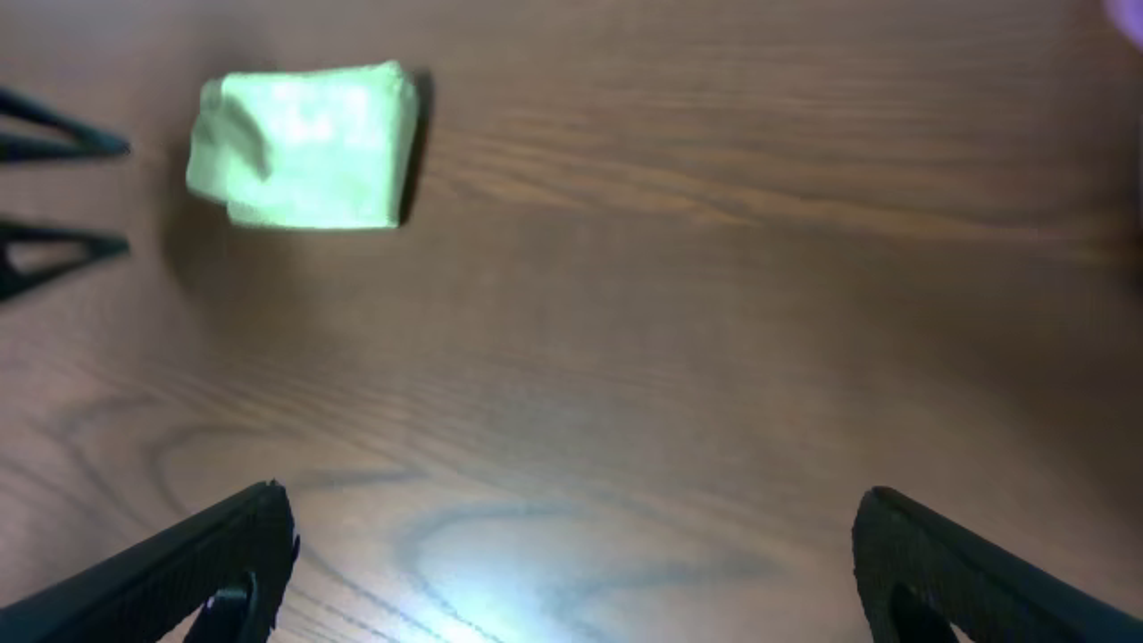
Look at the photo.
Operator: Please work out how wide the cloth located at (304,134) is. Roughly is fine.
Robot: My estimate is 11 centimetres.
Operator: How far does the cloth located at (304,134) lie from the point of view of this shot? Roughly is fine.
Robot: The depth is 40 centimetres.
